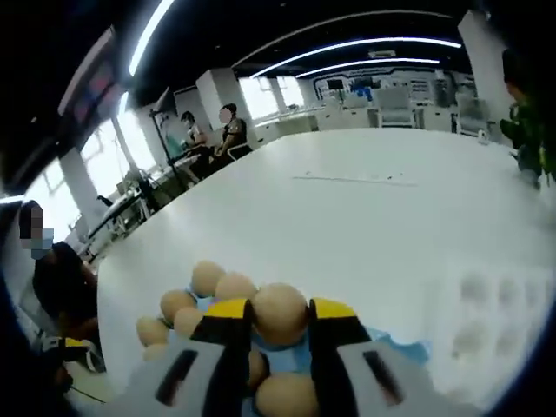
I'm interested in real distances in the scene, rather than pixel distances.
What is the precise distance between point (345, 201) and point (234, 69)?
5441 mm

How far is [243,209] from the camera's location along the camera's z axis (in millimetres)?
392

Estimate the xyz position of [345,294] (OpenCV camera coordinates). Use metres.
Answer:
(0.067, 0.082, 0.167)

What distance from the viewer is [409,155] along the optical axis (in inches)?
15.45

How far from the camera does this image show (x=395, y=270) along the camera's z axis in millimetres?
167

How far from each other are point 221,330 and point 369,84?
5.797m

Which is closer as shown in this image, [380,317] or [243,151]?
[380,317]

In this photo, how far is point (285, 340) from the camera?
92mm

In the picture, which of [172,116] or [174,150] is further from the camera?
[174,150]

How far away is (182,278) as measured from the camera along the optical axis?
0.259 metres

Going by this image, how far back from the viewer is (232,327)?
0.232ft

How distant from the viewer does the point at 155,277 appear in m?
0.277

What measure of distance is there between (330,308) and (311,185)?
0.329 m

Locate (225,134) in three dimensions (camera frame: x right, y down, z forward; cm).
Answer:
(-69.9, -102.5, 208.3)

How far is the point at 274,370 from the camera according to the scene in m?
0.092

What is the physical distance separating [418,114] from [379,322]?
2652 millimetres

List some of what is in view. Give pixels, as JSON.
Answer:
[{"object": "egg tray", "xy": [416, 352]}]

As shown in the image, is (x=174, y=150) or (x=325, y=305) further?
(x=174, y=150)
